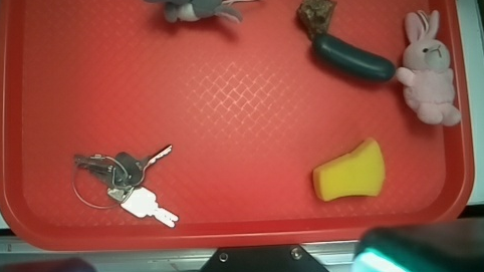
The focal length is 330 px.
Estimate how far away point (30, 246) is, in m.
0.282
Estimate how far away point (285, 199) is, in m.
0.287
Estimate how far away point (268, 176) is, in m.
0.288
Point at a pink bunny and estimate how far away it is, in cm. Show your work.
Location: (428, 72)
Endpoints: (395, 76), (450, 65)
Size in pixels = sqrt((450 - 395)^2 + (76 - 65)^2) = 56 px
True size ≈ 4.7 cm
Depth = focal length * true size / size in pixels = 330 * 4.7 / 56 = 27.7 cm
